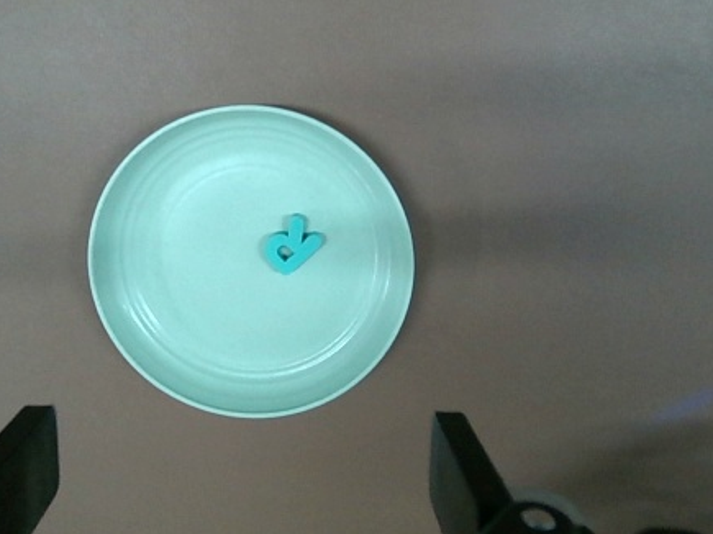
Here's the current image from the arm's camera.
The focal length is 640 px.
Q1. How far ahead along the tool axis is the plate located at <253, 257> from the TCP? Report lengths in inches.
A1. That'd be 9.7 in.

